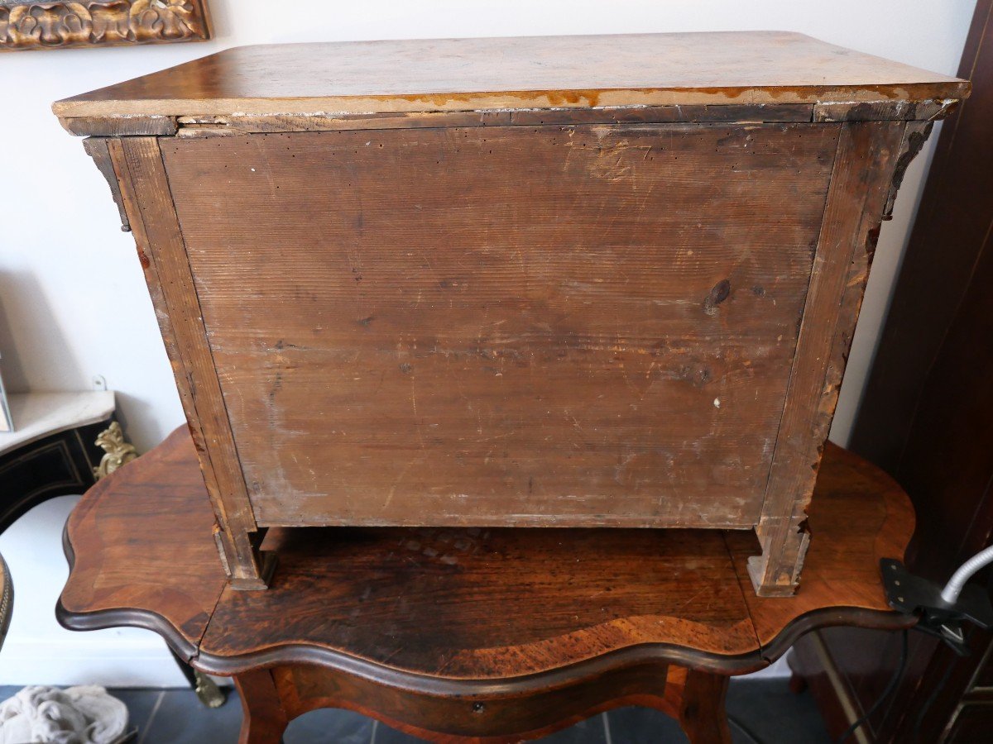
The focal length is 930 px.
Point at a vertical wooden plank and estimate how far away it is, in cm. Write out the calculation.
Location: (824, 344)
Opposite edges: (769, 594), (875, 122)
Apparent size = √((875 - 769)² + (594 - 122)²) = 484 px
Physical size ≈ 42.0 cm
Distance from the camera = focal length × physical size / apparent size = 930 × 42.0 / 484 = 80.7 cm
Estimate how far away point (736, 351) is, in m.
0.814
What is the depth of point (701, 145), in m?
0.732
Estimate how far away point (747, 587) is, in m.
0.937
